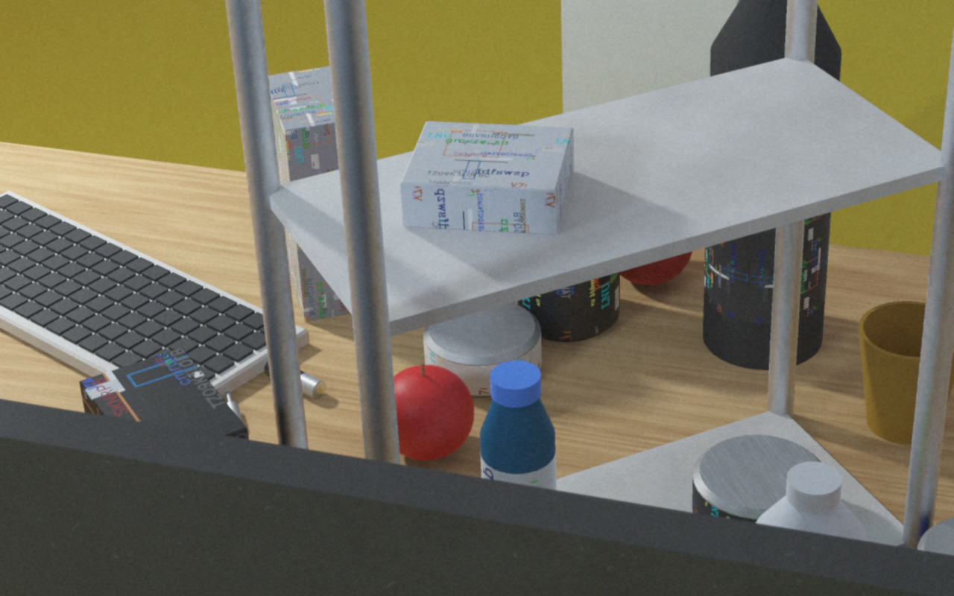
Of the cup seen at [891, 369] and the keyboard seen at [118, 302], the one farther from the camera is the keyboard.
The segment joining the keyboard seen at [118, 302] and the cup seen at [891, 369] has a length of 0.59 m.
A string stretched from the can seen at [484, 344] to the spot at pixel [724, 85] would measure 0.30 m.
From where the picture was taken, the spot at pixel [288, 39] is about 4.15 m away.
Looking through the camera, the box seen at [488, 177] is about 1.02 m away.
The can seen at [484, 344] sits 1.37 m from the camera.
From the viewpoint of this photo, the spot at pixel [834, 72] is 1.29 m away.
